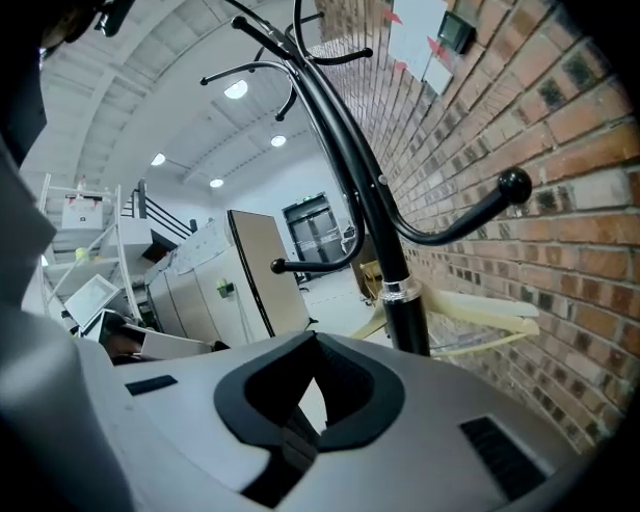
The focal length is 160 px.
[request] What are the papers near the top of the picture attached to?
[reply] They are on the brick wall.
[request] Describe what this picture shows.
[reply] A wide-angle view from a grey gripper shows a black coat stand beside a brick wall in a large white room with shelves, a partition and a door in the background.
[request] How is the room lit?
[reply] It is brightly lit, with several round lights glowing on the ceiling.
[request] Which is at a greater distance from the camera, the rack pole located at column 402, row 303 or the surface at column 224, row 223? Return JSON.
[reply] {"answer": "surface at column 224, row 223"}
